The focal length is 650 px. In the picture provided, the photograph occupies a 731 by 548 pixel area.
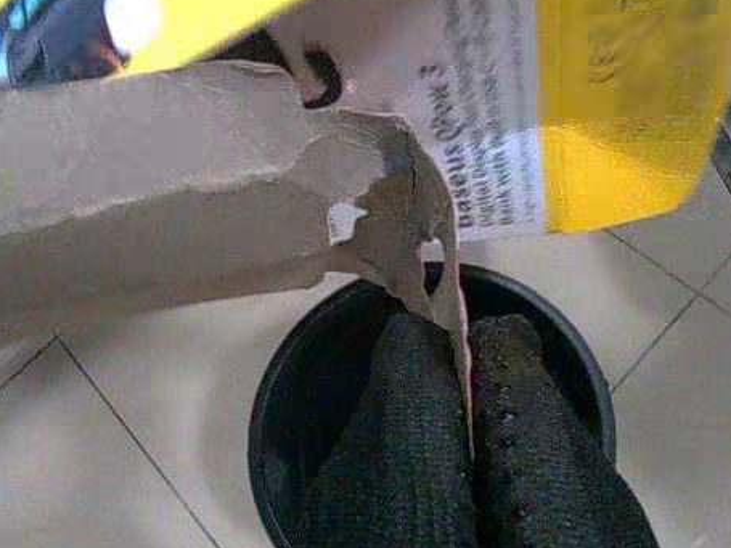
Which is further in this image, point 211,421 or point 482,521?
point 211,421

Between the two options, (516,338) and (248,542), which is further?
(248,542)

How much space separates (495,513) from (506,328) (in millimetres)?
34

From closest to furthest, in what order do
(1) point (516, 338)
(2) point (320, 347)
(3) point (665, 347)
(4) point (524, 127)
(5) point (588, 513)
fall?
(5) point (588, 513) → (1) point (516, 338) → (4) point (524, 127) → (2) point (320, 347) → (3) point (665, 347)

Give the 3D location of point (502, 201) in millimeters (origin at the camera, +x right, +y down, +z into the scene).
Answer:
(28, -14, 130)

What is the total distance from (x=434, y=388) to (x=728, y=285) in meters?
0.73

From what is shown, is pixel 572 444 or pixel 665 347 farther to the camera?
pixel 665 347

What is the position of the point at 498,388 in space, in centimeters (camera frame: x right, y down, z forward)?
(1.5, 1.3, 7.2)

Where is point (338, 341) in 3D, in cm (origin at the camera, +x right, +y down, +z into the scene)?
(-2.0, 5.5, 52.5)

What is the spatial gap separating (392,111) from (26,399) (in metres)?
0.87

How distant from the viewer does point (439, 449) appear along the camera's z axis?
6.4 cm

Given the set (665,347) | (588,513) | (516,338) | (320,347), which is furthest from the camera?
(665,347)

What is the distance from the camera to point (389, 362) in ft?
0.25

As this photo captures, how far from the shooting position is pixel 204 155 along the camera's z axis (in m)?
0.09

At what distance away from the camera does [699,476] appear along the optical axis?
619 mm

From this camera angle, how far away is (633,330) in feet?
2.28

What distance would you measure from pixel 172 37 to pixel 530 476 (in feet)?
0.23

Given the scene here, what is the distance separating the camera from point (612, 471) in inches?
2.57

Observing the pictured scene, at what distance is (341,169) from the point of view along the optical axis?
0.328 feet

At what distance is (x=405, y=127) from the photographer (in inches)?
4.08

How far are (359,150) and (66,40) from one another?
0.143 feet

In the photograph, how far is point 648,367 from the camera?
0.68m

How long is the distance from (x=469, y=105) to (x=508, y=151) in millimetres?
14
